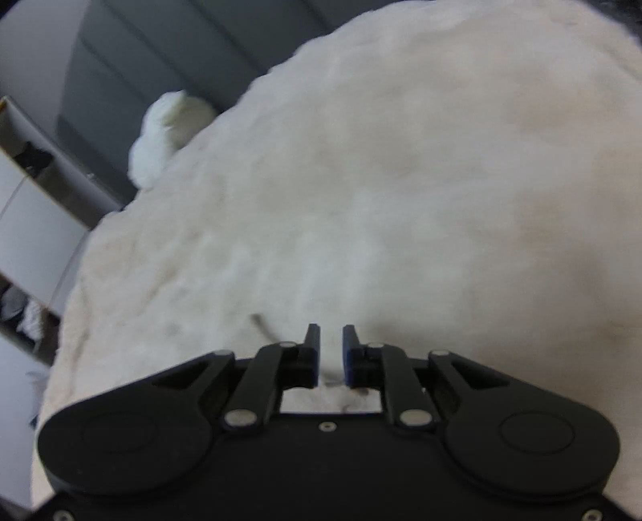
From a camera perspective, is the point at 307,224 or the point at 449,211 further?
the point at 307,224

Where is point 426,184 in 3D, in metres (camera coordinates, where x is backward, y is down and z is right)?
(-0.183, -0.051, 0.064)

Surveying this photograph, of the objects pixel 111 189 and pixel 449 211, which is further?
pixel 111 189

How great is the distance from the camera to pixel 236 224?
0.981ft

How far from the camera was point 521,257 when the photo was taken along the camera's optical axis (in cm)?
12.7

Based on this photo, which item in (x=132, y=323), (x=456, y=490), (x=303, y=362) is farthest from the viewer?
(x=132, y=323)

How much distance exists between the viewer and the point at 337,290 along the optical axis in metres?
0.19

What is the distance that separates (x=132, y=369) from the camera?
322 millimetres

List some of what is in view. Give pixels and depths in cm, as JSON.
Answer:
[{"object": "white plush toy", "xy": [169, 132], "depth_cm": 54.8}, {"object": "grey padded headboard", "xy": [120, 68], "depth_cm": 55.9}, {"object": "cream garment", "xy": [333, 395], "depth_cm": 14.5}]

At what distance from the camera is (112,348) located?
422 mm

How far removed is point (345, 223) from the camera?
216 mm

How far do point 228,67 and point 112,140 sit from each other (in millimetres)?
642

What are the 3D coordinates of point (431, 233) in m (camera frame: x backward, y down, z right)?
(-0.167, -0.016, 0.060)

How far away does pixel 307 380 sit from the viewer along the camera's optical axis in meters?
0.09

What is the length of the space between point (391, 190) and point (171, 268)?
12.02 inches

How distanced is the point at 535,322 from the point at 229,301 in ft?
0.77

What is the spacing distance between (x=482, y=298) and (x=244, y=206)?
24.5 centimetres

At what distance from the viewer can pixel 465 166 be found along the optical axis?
0.547ft
